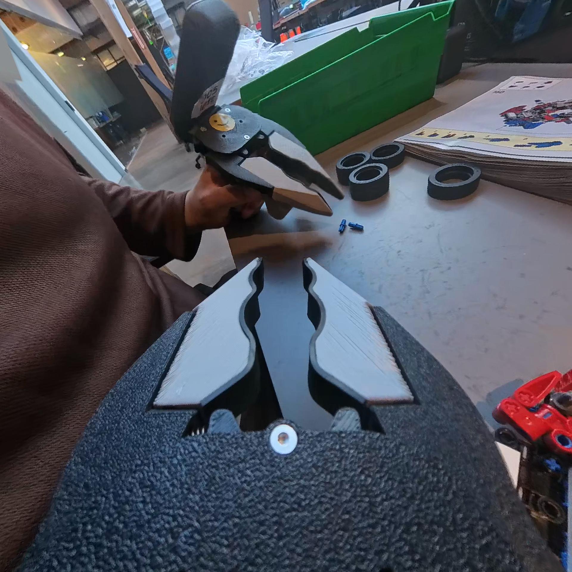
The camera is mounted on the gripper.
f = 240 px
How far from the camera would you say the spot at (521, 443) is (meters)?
Approx. 0.103 m
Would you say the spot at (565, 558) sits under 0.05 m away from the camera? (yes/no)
No
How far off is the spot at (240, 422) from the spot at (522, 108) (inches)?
Approx. 16.7 in
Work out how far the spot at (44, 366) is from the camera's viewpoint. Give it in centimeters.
Approx. 12.4 cm
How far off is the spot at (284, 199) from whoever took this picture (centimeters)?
Approx. 23.8 cm
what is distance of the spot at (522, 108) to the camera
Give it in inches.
Approx. 10.4 in
